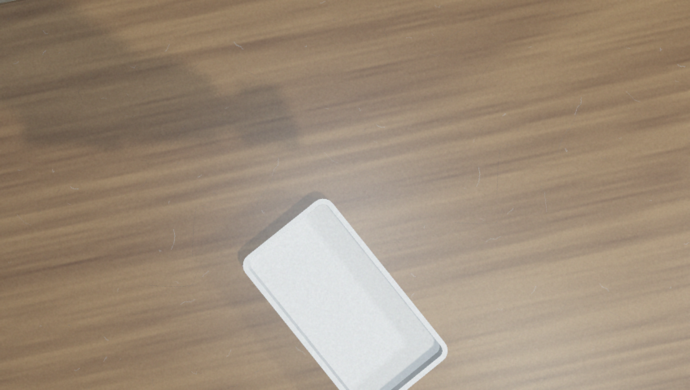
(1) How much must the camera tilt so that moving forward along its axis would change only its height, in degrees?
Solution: 1
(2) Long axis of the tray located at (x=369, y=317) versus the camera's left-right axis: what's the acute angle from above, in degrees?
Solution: 51
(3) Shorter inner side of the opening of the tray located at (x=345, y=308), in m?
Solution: 0.059
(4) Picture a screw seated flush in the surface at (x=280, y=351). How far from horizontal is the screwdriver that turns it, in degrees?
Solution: 90
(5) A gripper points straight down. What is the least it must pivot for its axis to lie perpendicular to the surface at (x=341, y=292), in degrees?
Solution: 0
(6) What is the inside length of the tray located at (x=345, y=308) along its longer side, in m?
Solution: 0.112
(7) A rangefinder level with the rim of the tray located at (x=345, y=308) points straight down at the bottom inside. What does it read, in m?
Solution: 0.010
